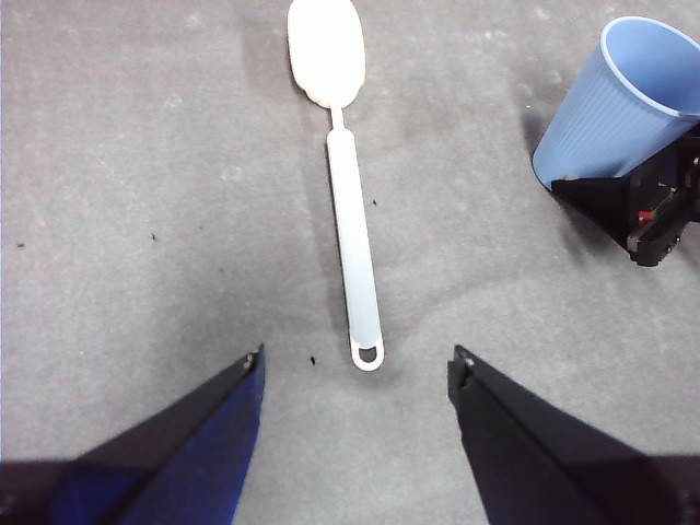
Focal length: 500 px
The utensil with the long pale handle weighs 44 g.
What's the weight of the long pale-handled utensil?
It weighs 44 g.
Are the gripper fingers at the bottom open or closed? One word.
Open
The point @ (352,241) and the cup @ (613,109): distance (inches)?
Approx. 6.8 inches
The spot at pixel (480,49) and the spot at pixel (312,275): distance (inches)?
Approx. 10.7 inches
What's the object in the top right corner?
It's a blue ribbed cup.
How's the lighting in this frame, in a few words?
Bright and fairly even.
